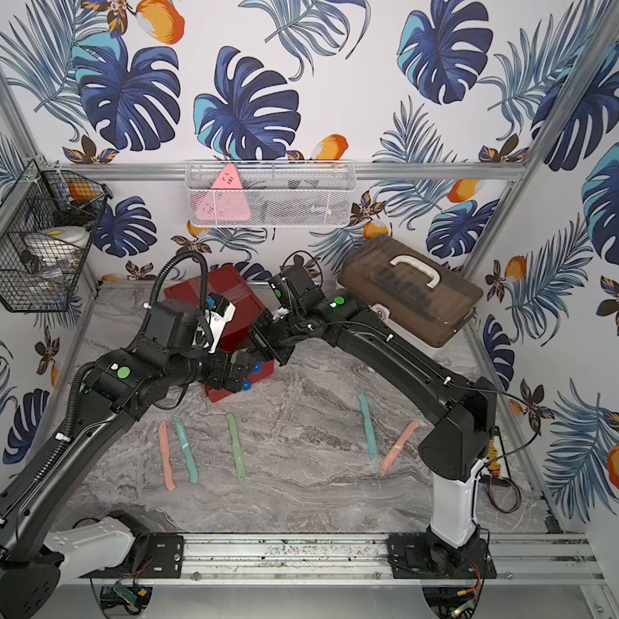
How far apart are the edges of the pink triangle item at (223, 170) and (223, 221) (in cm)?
11.7
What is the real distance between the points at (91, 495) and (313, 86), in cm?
100.0
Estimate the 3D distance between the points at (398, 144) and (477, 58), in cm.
20.7
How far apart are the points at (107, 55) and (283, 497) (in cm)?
98.6
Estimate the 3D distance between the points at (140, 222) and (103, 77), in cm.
37.2
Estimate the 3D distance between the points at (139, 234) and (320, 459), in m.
0.81
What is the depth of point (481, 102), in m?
0.85
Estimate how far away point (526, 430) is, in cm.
96.8
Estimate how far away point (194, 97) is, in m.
0.84
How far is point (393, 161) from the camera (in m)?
0.94
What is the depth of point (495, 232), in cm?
107.1
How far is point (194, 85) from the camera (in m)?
0.82
